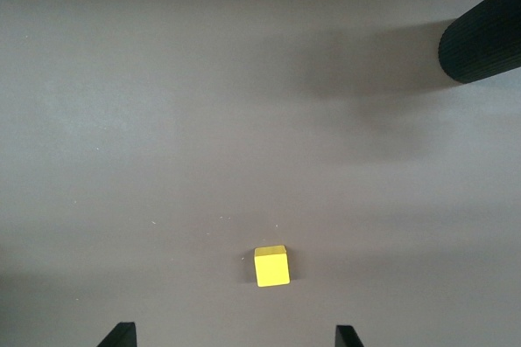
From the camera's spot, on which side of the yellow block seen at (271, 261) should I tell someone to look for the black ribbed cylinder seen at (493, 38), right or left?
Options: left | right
right
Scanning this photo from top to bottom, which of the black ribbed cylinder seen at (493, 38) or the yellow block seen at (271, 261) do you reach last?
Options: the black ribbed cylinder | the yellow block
the yellow block
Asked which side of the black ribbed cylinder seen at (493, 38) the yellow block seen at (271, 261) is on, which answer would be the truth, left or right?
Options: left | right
left
